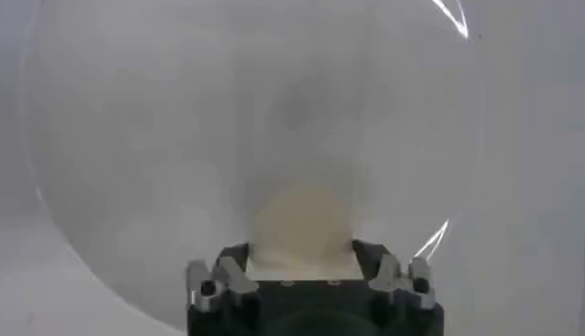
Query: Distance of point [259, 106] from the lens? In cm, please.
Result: 22.2 centimetres
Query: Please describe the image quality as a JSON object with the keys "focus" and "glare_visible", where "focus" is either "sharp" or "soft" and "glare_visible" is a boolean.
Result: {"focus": "soft", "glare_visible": true}
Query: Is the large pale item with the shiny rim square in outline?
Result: No, it is round.
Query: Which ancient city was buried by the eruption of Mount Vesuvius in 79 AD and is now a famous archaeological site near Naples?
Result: The city was Pompeii.
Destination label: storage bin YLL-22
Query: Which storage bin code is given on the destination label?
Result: The destination label gives the storage bin code YLL-22.
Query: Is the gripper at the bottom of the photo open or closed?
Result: The gripper is at least partly open, as its two fingers are visibly apart.
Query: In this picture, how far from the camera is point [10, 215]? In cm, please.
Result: 19.0 centimetres
